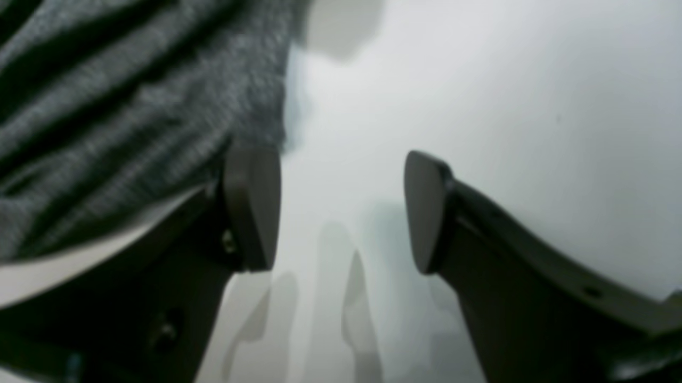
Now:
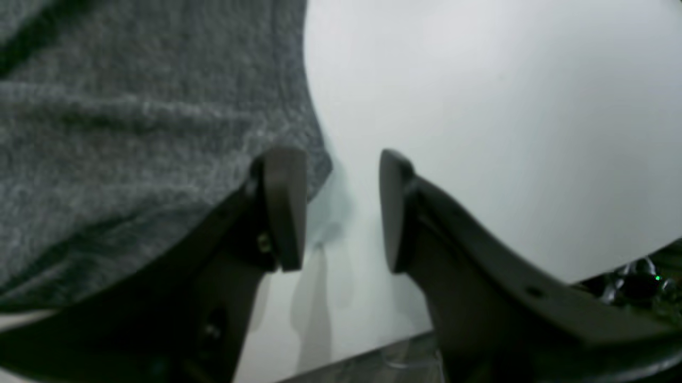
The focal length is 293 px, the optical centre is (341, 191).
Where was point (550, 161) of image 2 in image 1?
[625, 175]
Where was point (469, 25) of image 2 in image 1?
[515, 56]
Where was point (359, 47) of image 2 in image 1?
[413, 105]
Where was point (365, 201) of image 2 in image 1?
hidden
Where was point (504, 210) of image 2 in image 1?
[586, 236]
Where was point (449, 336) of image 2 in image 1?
on the gripper
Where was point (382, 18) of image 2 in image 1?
[429, 72]
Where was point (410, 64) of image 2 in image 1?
[464, 109]
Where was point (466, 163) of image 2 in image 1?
[537, 195]
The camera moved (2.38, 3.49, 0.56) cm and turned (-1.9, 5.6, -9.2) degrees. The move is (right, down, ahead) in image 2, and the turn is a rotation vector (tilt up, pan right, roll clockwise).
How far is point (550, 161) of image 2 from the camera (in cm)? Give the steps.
Match in image 1: (625, 175)
Lens distortion: small
Without the rotation = (625, 175) rotated by (1.9, -5.6, 9.2) degrees = (574, 207)
Disparity in y = 207 - 161 = 46 px
Pixels from centre = 207 - 191 = 16 px
Depth = (focal length * move down - pixels from centre * move ahead) / disparity = (293 * 3.49 - 16 * 0.56) / 46 = (1022.57 - 8.96) / 46 = 1013.61 / 46 = 22.0 cm
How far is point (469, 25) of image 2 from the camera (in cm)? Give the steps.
Match in image 1: (515, 56)
Lens distortion: small
Without the rotation = (515, 56) rotated by (1.9, -5.6, 9.2) degrees = (499, 78)
Disparity in y = 78 - 25 = 53 px
Pixels from centre = 78 - 191 = -113 px
Depth = (focal length * move down - pixels from centre * move ahead) / disparity = (293 * 3.49 - (-113) * 0.56) / 53 = (1022.57 - (-63.28)) / 53 = 1085.85 / 53 = 20.5 cm
